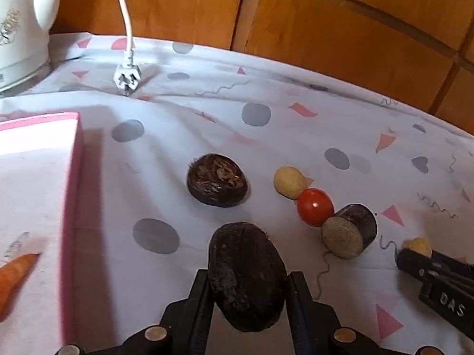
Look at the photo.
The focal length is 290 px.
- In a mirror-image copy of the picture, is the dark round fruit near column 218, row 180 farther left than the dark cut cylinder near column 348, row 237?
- No.
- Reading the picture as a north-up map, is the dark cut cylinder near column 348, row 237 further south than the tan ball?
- Yes.
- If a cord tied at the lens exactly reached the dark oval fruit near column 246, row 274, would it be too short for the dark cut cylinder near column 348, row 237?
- Yes.
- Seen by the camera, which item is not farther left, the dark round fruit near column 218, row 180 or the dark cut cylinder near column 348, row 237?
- The dark cut cylinder.
